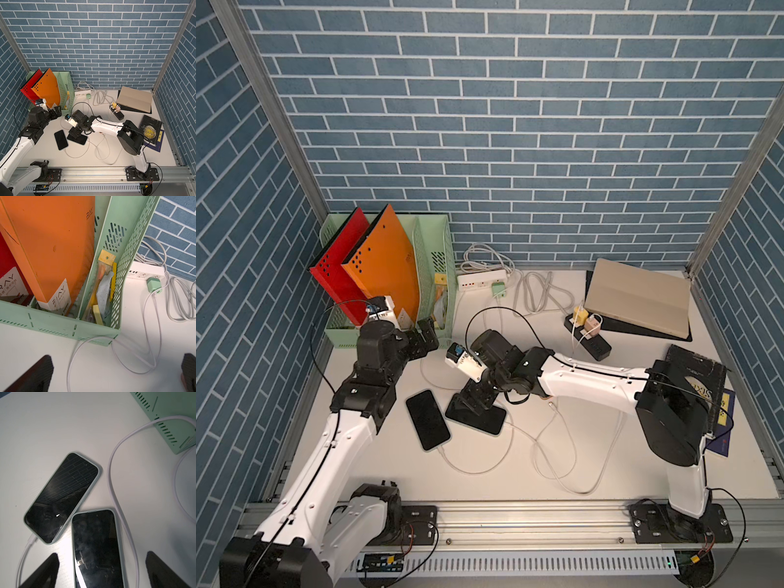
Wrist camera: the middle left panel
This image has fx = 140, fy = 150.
**Robot, how far are your fingertips from the green file rack seen at (x=11, y=315)?
[a] 9.3in [b] 5.3in**
a

